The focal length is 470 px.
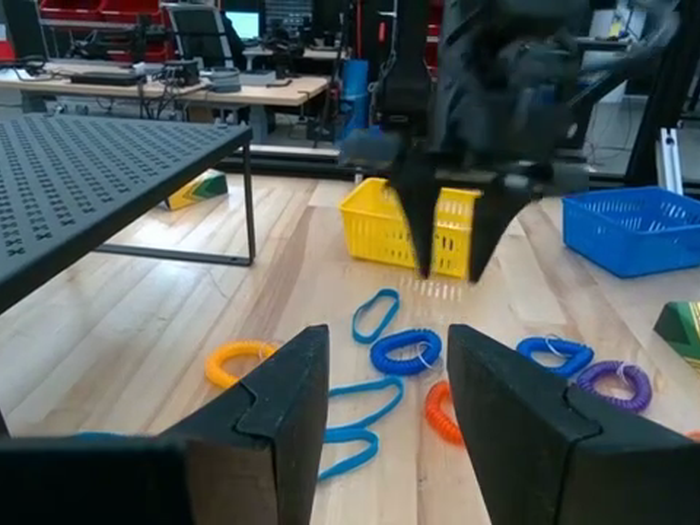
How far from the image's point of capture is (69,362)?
1.114 feet

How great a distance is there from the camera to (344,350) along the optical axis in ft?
1.191

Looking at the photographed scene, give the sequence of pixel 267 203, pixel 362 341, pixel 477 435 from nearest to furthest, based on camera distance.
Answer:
pixel 477 435, pixel 362 341, pixel 267 203

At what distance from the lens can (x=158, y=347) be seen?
14.09 inches

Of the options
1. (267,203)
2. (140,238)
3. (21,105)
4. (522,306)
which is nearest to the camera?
(522,306)

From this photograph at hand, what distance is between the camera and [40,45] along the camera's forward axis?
3.500 m

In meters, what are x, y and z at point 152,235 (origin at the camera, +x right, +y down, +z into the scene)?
(-0.225, -0.031, 0.536)

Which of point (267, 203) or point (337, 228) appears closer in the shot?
point (337, 228)

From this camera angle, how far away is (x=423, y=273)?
35.5 cm

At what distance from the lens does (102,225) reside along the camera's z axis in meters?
0.230

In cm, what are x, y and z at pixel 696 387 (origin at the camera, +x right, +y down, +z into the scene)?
(25.1, 9.1, 33.9)

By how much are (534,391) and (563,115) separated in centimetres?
25.0

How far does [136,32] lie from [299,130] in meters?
1.151

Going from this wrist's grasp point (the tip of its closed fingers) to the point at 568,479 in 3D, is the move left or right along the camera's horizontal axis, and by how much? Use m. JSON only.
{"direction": "right", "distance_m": 0.018}

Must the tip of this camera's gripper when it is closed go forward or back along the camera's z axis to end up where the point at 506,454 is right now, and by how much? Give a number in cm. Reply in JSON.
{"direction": "back", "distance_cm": 3.3}

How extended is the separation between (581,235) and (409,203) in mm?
280

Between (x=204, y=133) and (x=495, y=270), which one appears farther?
(x=495, y=270)

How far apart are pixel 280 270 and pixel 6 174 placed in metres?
0.242

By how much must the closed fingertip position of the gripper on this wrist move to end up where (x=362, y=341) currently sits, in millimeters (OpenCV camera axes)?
(0, 43, 262)

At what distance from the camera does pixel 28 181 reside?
0.275 meters

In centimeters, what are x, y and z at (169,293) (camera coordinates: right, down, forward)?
(-16.4, 2.9, 42.7)

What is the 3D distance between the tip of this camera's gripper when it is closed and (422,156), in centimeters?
24.0

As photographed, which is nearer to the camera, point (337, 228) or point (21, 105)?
point (337, 228)

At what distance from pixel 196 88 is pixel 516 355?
211.4 cm

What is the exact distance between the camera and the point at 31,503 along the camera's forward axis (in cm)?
3.6

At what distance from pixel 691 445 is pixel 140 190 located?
278mm

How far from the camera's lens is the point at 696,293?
0.462m
